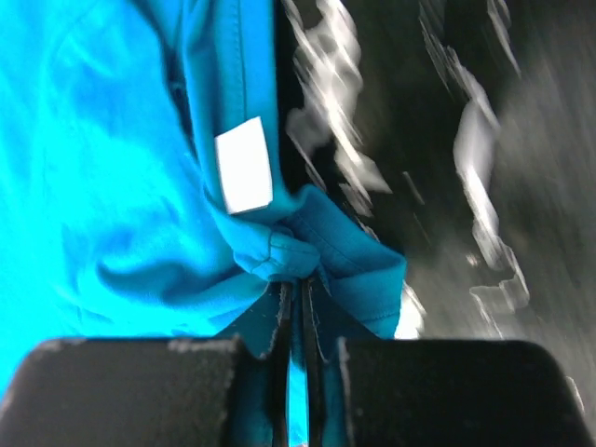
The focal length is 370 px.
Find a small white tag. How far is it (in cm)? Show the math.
Position in the image: (243, 155)
Endpoints: (237, 127), (251, 210)
Size in the image = √((251 − 237)² + (210 − 127)²) = 84 px
Physical size ≈ 2.9 cm
Depth = focal length × physical size / size in the image = 370 × 2.9 / 84 = 12.8 cm
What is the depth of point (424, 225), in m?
0.127
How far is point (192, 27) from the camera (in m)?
0.117
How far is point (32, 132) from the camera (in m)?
0.172
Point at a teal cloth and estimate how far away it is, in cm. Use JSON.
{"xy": [123, 246], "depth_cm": 17.2}
